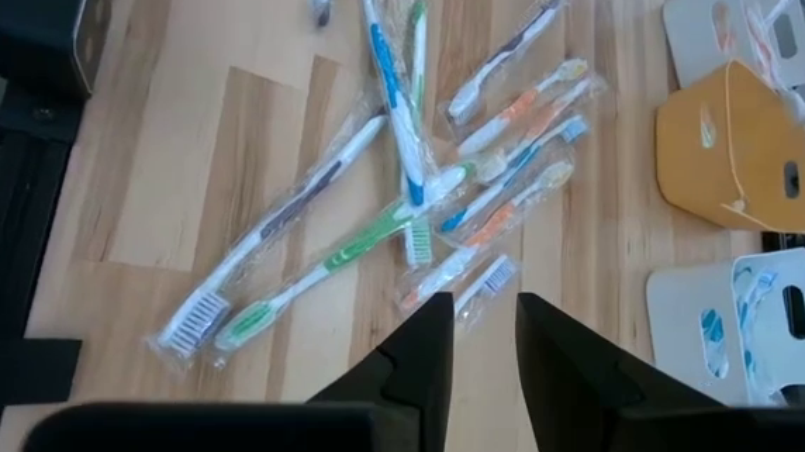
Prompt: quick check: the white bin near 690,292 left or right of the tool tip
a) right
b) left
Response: a)

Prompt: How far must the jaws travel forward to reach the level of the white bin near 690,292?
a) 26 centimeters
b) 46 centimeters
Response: a)

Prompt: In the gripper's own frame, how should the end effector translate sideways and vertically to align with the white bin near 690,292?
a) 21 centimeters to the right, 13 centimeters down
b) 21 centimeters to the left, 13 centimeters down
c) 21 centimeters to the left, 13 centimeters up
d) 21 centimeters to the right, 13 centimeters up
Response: a)

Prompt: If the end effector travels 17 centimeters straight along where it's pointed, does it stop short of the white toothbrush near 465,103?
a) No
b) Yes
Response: b)

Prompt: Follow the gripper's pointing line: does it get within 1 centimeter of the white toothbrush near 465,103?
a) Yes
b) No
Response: b)

